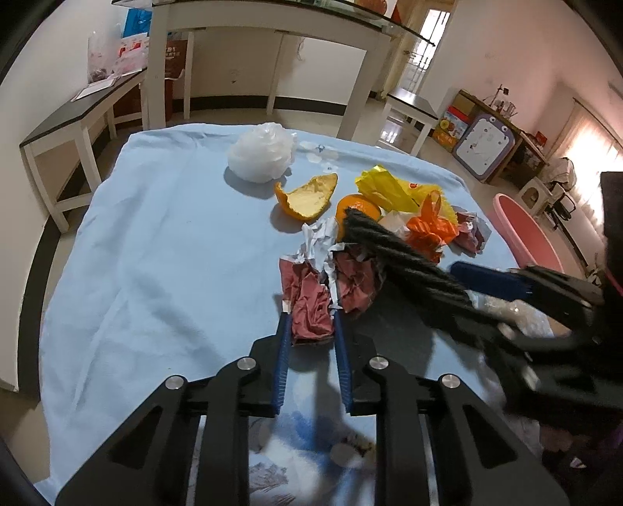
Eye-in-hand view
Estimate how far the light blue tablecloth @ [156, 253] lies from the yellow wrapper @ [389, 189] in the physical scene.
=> 7.8 in
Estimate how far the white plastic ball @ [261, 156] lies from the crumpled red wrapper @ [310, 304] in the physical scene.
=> 5.6 in
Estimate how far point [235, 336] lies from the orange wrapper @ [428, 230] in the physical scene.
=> 6.0 in
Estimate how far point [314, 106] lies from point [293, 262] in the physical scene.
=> 77.3 in
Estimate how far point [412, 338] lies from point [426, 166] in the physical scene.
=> 11.4 in
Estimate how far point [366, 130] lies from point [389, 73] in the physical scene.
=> 71.9 in
